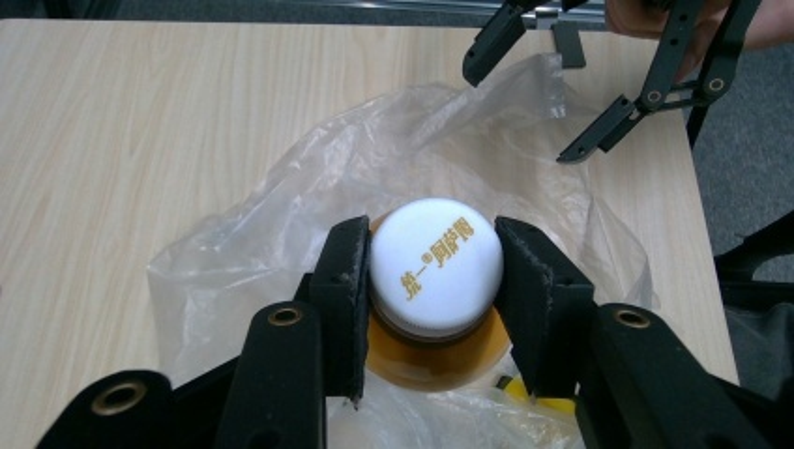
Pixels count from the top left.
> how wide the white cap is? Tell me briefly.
2.9 cm, roughly.
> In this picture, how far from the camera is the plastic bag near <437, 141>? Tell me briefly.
30.4 cm or so.
